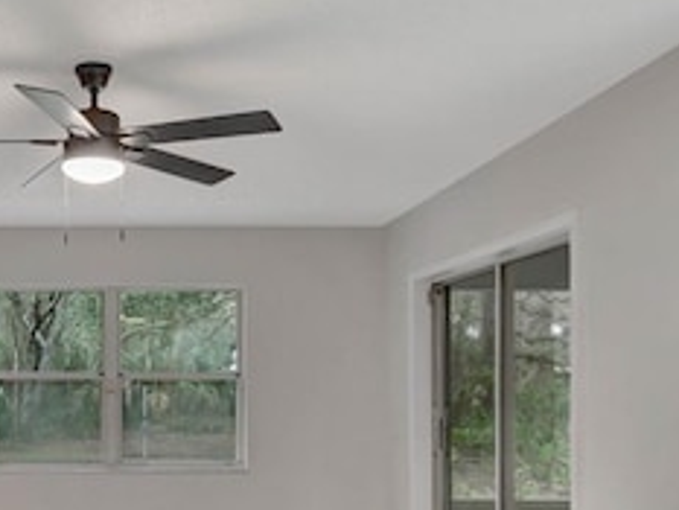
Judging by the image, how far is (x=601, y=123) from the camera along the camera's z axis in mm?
3833

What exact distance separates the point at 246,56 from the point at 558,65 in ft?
3.71

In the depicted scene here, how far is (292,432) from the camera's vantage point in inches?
247

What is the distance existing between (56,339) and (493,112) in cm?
353

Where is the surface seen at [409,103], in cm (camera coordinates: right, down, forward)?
(24, -59, 377)

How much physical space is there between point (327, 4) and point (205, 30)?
15.2 inches

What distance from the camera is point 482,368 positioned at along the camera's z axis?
5.29 metres

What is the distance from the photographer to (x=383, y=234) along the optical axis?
6.60m

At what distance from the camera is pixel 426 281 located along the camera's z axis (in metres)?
5.92

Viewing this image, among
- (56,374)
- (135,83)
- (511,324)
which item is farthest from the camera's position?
(56,374)

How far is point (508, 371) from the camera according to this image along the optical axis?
490cm

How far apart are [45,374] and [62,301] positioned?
0.55 m

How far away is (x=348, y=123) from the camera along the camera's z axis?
13.1 feet

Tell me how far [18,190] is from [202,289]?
1.80 metres

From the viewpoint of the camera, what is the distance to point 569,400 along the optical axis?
4089 millimetres

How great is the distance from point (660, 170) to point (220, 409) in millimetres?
3657

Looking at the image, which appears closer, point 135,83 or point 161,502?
point 135,83

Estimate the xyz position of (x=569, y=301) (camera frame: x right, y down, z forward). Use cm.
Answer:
(97, 23, 421)

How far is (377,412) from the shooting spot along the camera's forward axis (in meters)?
6.42

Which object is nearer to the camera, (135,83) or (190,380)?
(135,83)

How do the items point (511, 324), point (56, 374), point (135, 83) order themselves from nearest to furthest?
point (135, 83) < point (511, 324) < point (56, 374)

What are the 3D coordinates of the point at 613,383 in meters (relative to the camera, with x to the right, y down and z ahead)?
(1.01, 0.51, 3.67)
